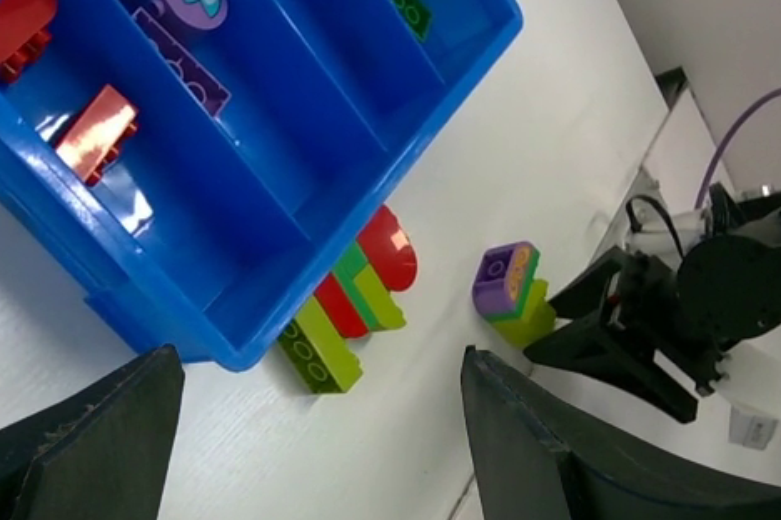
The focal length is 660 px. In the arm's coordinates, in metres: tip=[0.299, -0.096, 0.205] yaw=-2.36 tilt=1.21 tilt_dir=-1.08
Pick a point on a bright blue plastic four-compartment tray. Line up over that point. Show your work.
Bright blue plastic four-compartment tray: pixel (206, 234)
Going straight down, the gripper lands at: (76, 407)
Error right in the image ~ 0.060 m
Error up in the image ~ 0.096 m
Image right, in the arm's axes = (cos(yaw), sin(yaw)) = (cos(-2.36), sin(-2.36)) = (-0.710, -0.704)
Image up, in the arm's axes = (-sin(yaw), cos(yaw)) = (0.704, -0.710)
Move = error right * image right + error up * image up = 0.060 * (-0.710, -0.704) + 0.096 * (0.704, -0.710) = (0.025, -0.110) m
Target = tip + move = (0.299, -0.096) + (0.025, -0.110) = (0.324, -0.206) m
Length of the move = sqrt(0.025**2 + (-0.110)**2) = 0.113 m
Lined up to begin with (within 0.02 m)? 0.113 >= 0.02, so no
